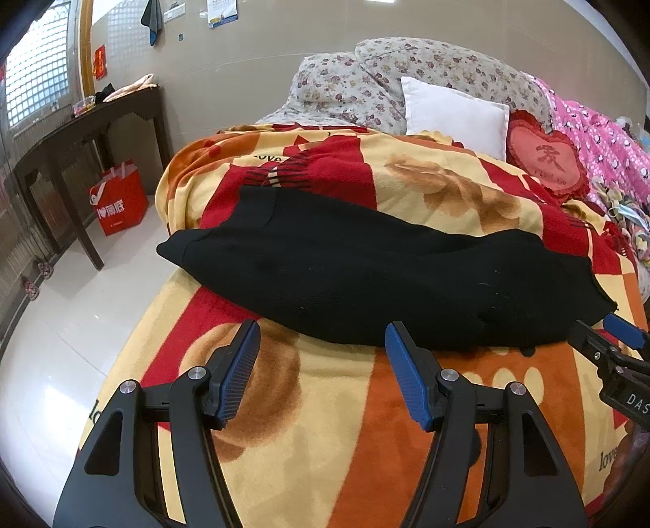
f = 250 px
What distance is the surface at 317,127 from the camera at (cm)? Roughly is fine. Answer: 60
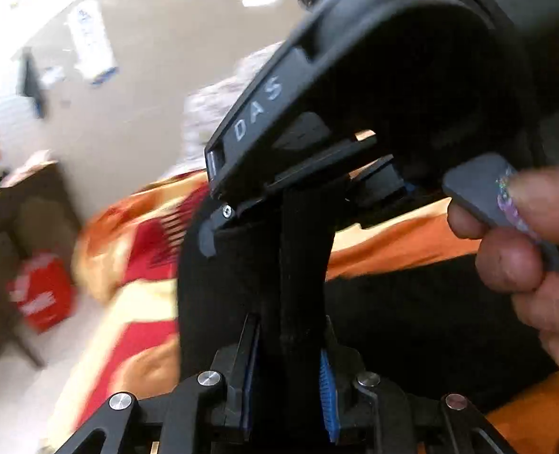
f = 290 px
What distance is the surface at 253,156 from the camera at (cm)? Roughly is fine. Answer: 7
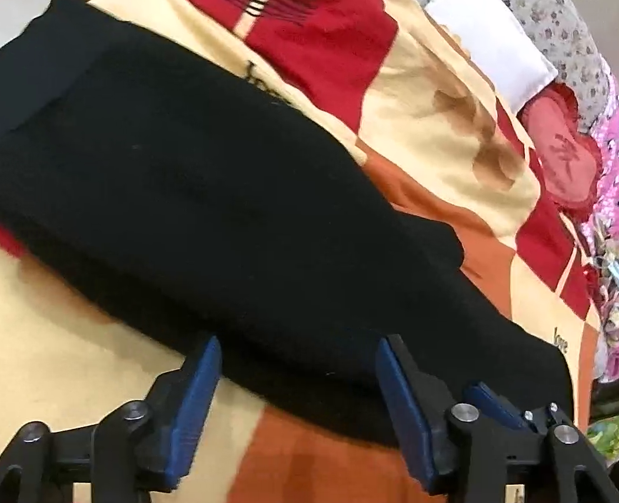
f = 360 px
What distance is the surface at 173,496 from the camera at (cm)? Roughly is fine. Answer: 12
